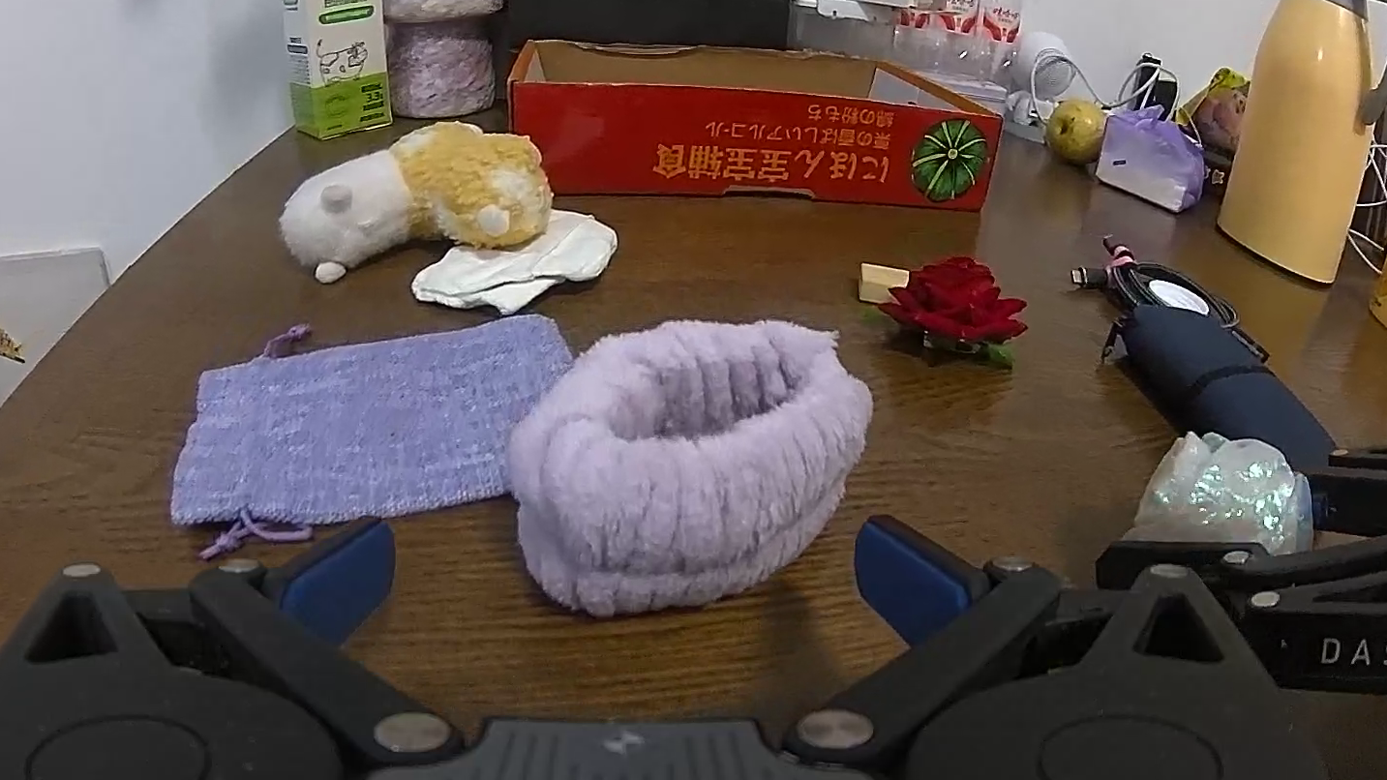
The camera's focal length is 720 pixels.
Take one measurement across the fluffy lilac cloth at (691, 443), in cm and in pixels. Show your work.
Physical size ≈ 6.9 cm
Edges: (675, 322), (712, 600)
Size in pixels = √((712 − 675)² + (600 − 322)²) = 280 px
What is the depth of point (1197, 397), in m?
0.231
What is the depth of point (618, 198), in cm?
43.2
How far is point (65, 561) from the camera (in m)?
0.165
